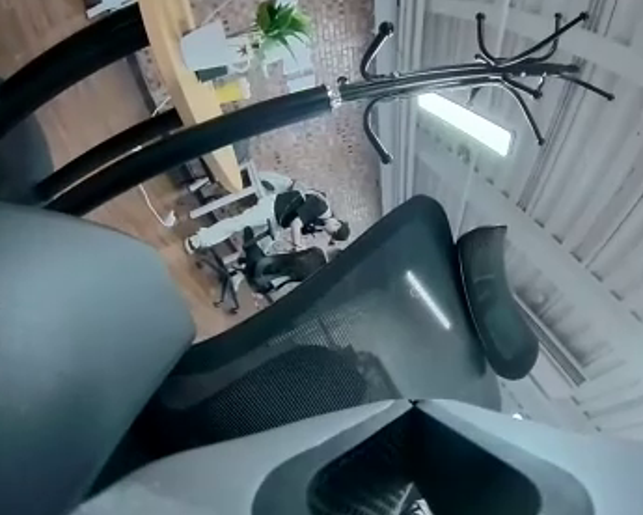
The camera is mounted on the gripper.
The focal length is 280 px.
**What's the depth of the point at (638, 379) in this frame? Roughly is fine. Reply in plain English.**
Relative to the camera, the point at (638, 379) sits at a depth of 1.27 metres.

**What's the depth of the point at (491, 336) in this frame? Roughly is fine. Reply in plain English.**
Relative to the camera, the point at (491, 336) sits at a depth of 0.46 metres.

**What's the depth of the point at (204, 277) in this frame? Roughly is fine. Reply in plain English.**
Relative to the camera, the point at (204, 277) sits at a depth of 2.29 metres.

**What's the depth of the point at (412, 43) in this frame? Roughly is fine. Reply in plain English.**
Relative to the camera, the point at (412, 43) sits at a depth of 2.15 metres.

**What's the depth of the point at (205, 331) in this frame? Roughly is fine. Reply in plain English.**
Relative to the camera, the point at (205, 331) sits at a depth of 1.95 metres.

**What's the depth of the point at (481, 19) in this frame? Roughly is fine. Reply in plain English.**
Relative to the camera, the point at (481, 19) sits at a depth of 0.42 metres.

